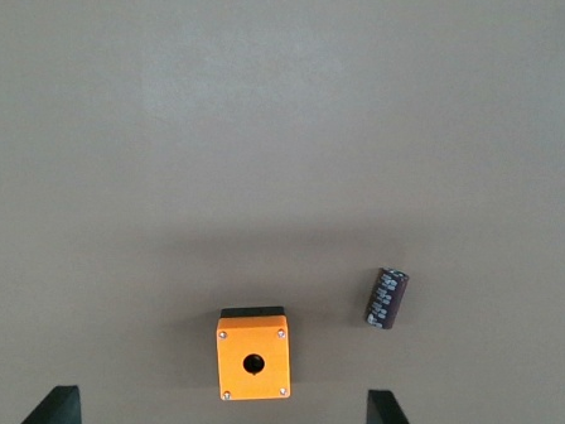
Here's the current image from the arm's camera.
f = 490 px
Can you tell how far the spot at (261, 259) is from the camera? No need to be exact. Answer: 54 cm.
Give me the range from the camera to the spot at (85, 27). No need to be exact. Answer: 49 cm.
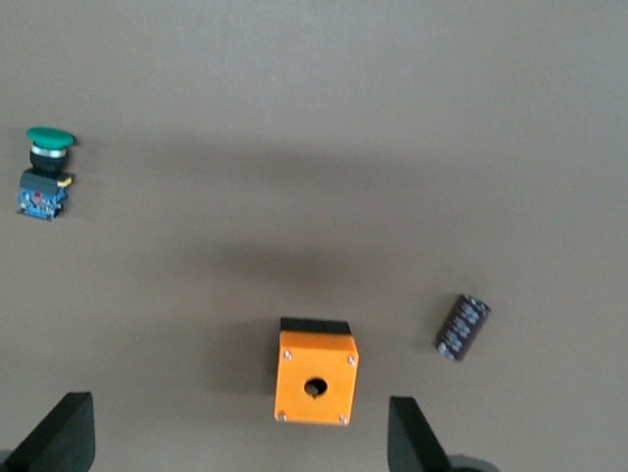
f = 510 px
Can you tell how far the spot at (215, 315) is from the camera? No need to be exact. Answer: 51 cm.
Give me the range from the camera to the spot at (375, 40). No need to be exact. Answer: 44 cm.
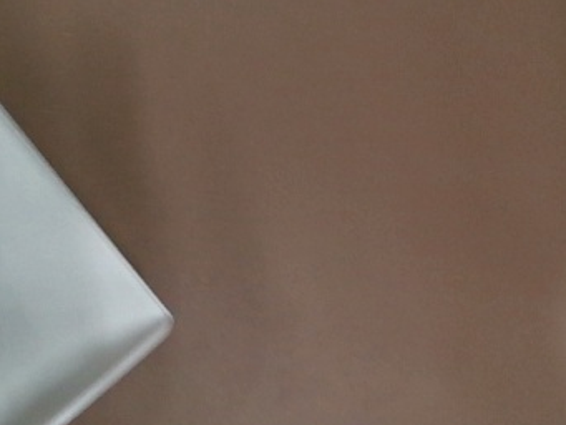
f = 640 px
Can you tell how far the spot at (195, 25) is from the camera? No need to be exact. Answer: 52 cm.
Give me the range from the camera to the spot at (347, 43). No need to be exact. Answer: 54 cm.
